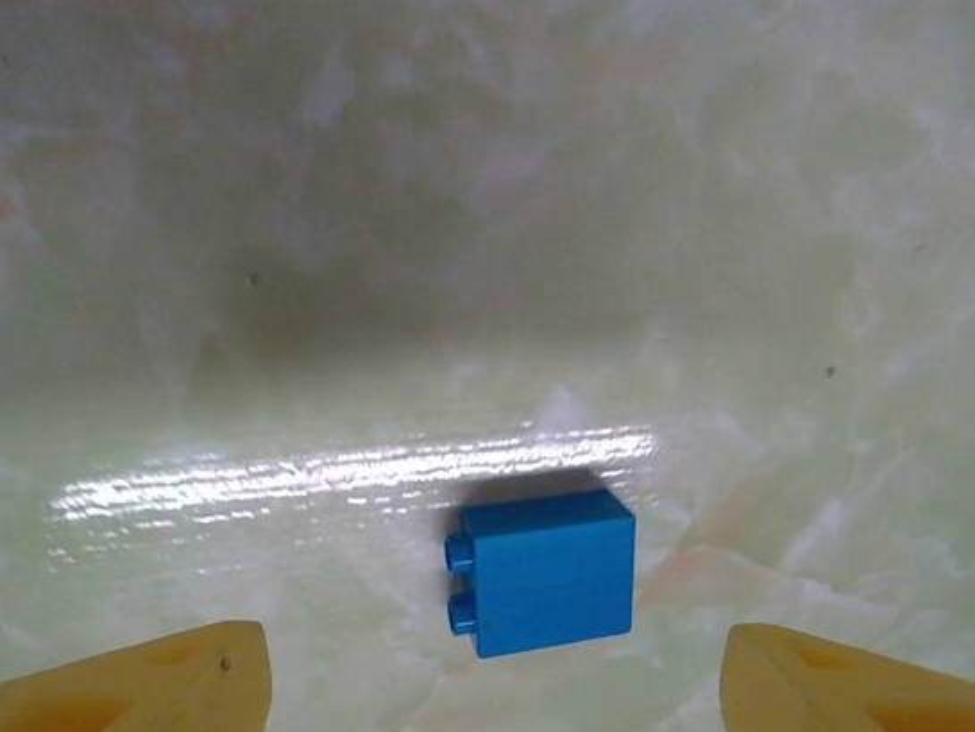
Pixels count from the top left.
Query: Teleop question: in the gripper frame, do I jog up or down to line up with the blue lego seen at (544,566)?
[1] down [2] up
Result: 1
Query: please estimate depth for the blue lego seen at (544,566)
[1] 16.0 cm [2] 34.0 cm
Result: 1
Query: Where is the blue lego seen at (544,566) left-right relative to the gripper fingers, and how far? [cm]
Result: 1.1 cm to the right.
